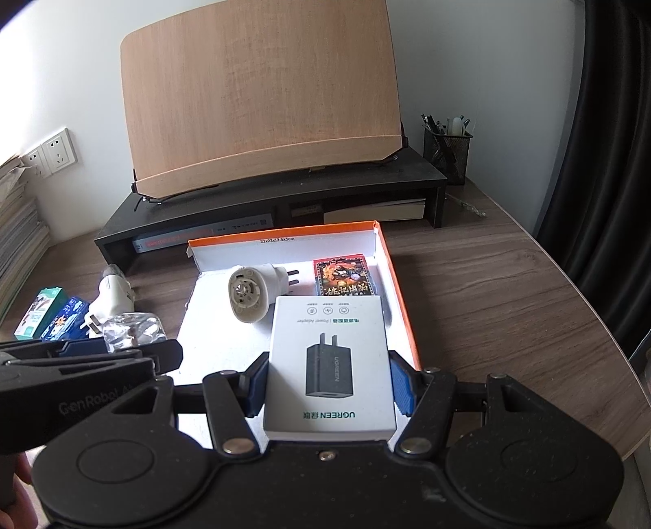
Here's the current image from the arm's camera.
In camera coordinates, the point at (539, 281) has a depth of 12.2 inches.
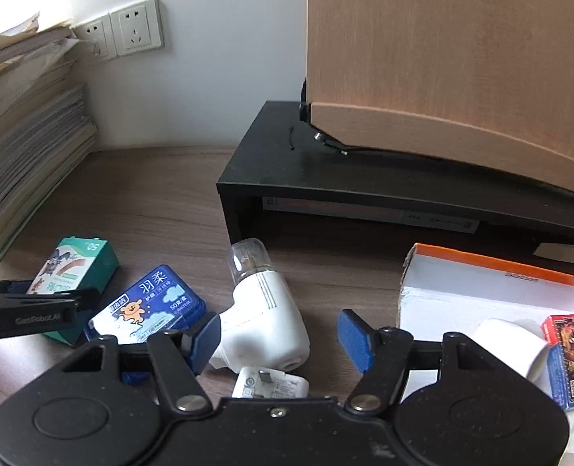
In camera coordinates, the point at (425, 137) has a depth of 9.0 inches.
